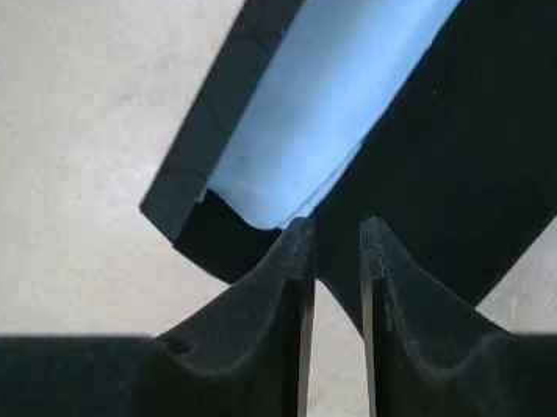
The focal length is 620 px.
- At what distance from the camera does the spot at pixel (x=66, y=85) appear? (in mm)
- 228 mm
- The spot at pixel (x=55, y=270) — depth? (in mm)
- 260 mm
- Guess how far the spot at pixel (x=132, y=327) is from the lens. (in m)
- 0.26 m
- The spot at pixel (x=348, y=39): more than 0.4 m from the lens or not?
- no
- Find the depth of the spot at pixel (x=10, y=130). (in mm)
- 242 mm
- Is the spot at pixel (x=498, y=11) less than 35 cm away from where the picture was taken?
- yes
